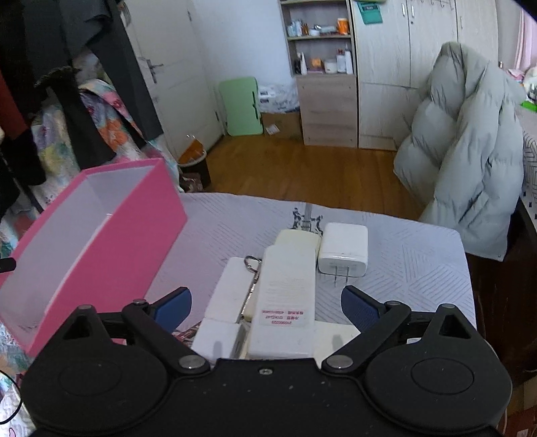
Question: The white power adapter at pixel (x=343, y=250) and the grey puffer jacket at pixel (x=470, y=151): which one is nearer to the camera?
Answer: The white power adapter.

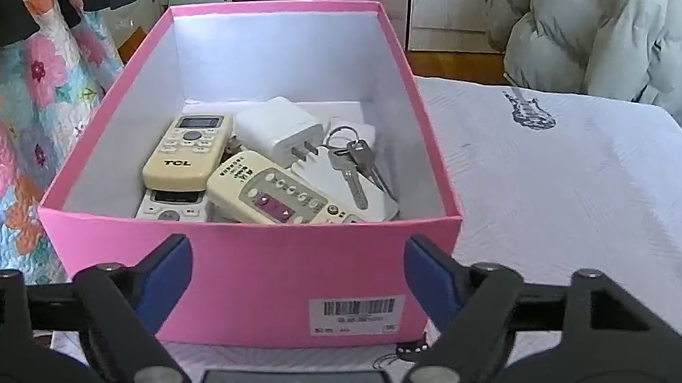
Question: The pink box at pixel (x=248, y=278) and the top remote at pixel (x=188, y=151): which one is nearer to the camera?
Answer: The pink box.

